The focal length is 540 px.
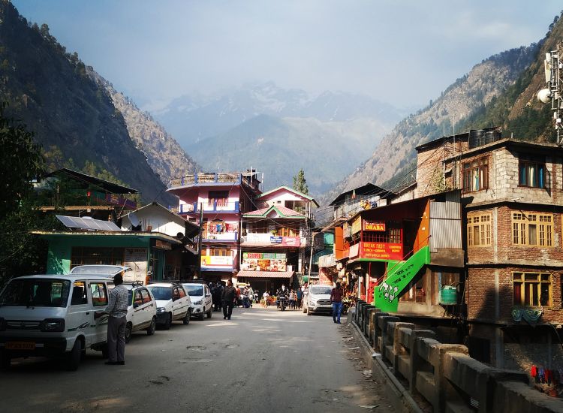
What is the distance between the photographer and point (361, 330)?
17688 mm

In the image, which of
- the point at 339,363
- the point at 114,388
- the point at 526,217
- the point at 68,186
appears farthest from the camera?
the point at 68,186

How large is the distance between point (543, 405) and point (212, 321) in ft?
71.6

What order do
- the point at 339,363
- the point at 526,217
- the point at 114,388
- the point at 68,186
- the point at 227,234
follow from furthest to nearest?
the point at 227,234, the point at 68,186, the point at 526,217, the point at 339,363, the point at 114,388

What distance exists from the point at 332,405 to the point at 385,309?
76.1ft

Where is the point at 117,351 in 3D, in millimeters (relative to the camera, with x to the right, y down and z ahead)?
(-3425, 3033, 11344)

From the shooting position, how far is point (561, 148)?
99.3ft

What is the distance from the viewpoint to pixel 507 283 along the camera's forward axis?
95.5ft

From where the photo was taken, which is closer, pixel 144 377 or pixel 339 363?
pixel 144 377

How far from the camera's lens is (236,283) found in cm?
5422

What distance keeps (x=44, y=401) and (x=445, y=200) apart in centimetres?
2684

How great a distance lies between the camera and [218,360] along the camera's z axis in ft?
39.5

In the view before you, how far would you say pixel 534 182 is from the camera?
30.1 metres

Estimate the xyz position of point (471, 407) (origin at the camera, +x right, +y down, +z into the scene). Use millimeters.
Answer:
(1730, 1832, 4957)

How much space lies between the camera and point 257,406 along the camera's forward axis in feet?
25.5

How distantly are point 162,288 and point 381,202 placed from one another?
102 ft

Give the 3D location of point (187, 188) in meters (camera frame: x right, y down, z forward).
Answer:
(-10.37, -1.94, 59.81)

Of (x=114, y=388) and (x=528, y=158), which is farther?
(x=528, y=158)

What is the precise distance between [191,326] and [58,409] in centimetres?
1416

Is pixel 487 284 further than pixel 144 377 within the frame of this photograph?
Yes

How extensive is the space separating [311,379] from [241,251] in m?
46.3

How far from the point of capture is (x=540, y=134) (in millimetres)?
68750

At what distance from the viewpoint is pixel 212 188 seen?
193 feet
